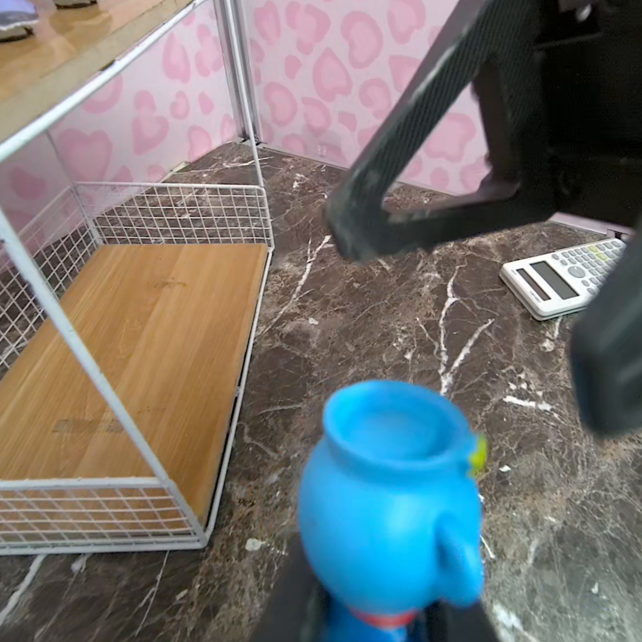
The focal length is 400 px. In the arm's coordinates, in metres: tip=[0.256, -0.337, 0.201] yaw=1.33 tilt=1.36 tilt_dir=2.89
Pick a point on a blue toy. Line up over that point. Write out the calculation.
Blue toy: pixel (389, 493)
Going straight down, the gripper lands at: (375, 517)
Offset right in the image: about 0.000 m
Offset up in the image: about -0.016 m (measured parallel to the ground, though from here the point appears above the landing spot)
Image right, in the arm's axes = (cos(yaw), sin(yaw)) = (cos(1.33), sin(1.33)) = (0.238, 0.971)
Image up, in the arm's axes = (-sin(yaw), cos(yaw)) = (-0.971, 0.238)
Move = offset right * image right + offset up * image up = 0.000 * (0.238, 0.971) + (-0.016) * (-0.971, 0.238) = (0.016, -0.004) m
Target = tip + move = (0.256, -0.337) + (0.016, -0.004) = (0.272, -0.341) m
Length of the move = sqrt(0.016^2 + (-0.004)^2) = 0.016 m
Lined up before the move (within 0.02 m)? 0.016 < 0.02, so yes
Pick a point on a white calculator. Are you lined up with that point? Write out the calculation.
White calculator: pixel (561, 277)
Going straight down, the gripper lands at: (375, 517)
Offset right in the image: about 0.210 m
Offset up in the image: about 0.311 m
Image right, in the arm's axes = (cos(yaw), sin(yaw)) = (cos(1.33), sin(1.33)) = (0.238, 0.971)
Image up, in the arm's axes = (-sin(yaw), cos(yaw)) = (-0.971, 0.238)
Move = offset right * image right + offset up * image up = 0.210 * (0.238, 0.971) + 0.311 * (-0.971, 0.238) = (-0.252, 0.278) m
Target = tip + move = (0.256, -0.337) + (-0.252, 0.278) = (0.004, -0.059) m
Length of the move = sqrt((-0.252)^2 + 0.278^2) = 0.375 m
Lined up (within 0.02 m)? 0.375 >= 0.02, so no
